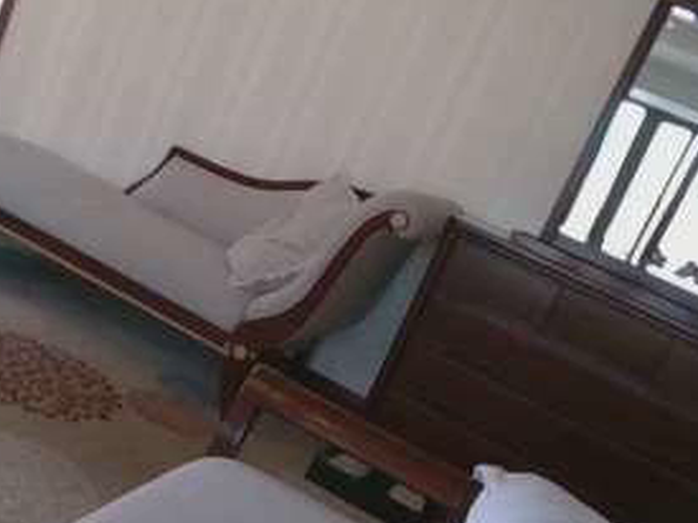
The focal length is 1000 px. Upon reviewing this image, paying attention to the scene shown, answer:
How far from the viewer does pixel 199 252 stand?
3.40 m

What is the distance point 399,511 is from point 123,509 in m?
1.75

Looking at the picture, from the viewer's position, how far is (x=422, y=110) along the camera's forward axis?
12.101 ft

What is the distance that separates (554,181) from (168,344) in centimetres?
145.5

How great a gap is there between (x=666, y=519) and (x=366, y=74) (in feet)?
6.03

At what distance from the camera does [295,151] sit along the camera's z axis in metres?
3.82

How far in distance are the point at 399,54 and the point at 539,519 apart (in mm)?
2442

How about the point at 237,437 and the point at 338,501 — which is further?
the point at 338,501

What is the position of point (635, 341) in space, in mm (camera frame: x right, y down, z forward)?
(840, 244, 3044)

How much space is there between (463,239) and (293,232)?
22.57 inches

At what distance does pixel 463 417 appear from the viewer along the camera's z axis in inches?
125.18

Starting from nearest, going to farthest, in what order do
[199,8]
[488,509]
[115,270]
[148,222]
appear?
[488,509] → [115,270] → [148,222] → [199,8]

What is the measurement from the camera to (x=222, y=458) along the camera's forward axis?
5.634 feet

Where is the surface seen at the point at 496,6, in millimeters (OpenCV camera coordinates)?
(488, -854, 3609)

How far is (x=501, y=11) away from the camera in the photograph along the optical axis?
11.835 feet

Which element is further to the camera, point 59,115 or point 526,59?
point 59,115

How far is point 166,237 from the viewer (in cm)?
343.6

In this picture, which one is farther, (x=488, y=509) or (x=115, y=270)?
(x=115, y=270)

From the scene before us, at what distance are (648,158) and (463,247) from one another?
2.416 ft

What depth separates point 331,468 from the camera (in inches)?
120.06

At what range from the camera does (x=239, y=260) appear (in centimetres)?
336.6

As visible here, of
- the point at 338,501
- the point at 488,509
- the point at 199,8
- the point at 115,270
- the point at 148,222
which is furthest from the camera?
the point at 199,8

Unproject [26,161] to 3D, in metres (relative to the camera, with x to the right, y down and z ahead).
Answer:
(-1.196, -0.370, 3.683)
